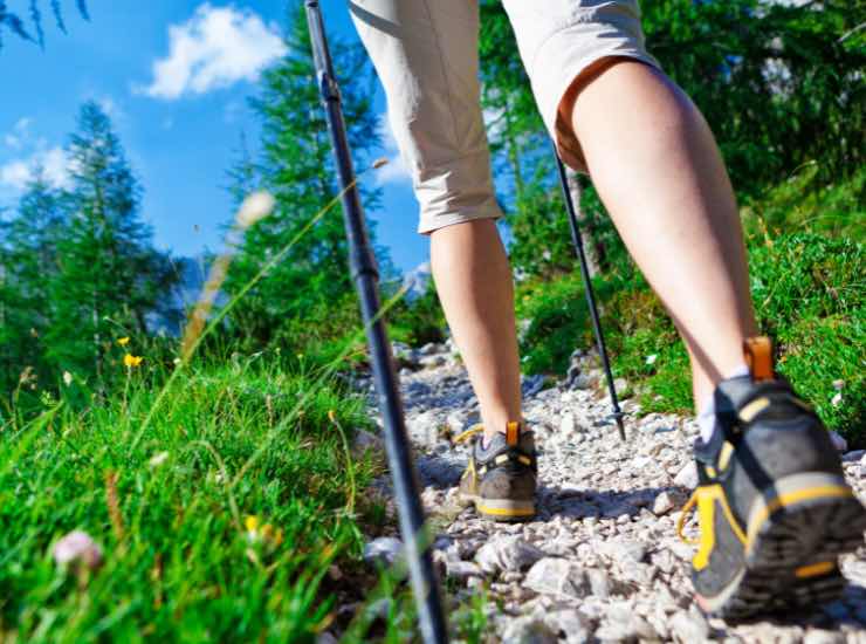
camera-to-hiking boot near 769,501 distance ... 58.2 cm
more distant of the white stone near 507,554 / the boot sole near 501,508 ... The boot sole
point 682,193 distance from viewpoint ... 66.4 cm
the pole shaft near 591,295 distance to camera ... 143.5 cm
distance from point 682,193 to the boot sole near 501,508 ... 48.5 cm
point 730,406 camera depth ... 62.7 cm
